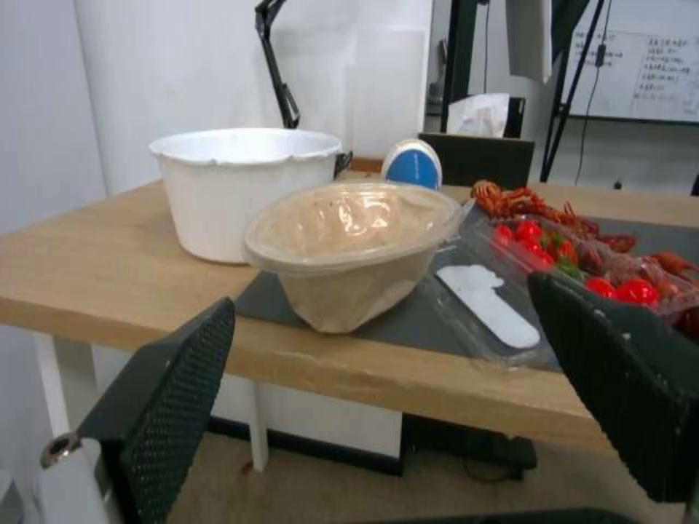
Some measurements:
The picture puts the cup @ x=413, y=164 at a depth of 474 millimeters.
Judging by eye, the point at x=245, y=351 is 273 millimeters from the camera.
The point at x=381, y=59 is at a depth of 765 millimeters.
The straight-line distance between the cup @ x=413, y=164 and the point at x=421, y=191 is 107 millimeters.
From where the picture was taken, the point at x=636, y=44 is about 2143 millimeters away.
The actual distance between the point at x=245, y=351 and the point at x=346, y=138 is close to 654 millimeters.
